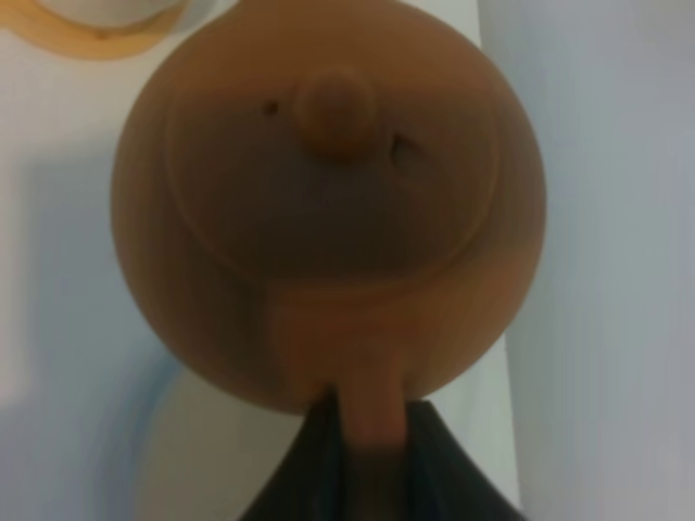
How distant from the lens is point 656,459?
35.8cm

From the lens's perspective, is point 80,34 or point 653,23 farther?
point 653,23

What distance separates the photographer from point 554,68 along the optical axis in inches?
13.26

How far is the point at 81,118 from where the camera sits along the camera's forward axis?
192 millimetres

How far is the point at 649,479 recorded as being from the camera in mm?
363

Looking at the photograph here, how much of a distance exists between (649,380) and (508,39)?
0.193m

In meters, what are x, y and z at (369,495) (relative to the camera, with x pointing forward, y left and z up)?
(0.098, -0.003, -0.034)

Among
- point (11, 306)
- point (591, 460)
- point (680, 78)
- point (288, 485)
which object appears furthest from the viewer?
point (591, 460)

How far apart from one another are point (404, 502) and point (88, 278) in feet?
0.432

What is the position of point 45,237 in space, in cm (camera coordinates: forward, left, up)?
(18.5, 8.4, 0.7)

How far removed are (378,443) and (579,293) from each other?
0.946 ft

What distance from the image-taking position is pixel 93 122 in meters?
0.194

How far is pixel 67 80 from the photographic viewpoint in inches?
7.42

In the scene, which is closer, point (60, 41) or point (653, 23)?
point (60, 41)

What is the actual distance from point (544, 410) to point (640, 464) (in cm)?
5.6

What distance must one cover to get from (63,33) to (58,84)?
0.015 metres

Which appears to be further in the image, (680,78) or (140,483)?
(680,78)

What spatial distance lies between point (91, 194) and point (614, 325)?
0.272 m

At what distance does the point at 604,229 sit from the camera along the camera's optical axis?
0.342 meters

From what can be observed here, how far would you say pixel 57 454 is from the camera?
19.0cm

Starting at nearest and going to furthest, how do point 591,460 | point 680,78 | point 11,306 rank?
point 11,306, point 680,78, point 591,460

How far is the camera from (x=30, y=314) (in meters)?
0.183

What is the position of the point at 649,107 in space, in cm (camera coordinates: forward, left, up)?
(31.5, -14.1, 7.3)
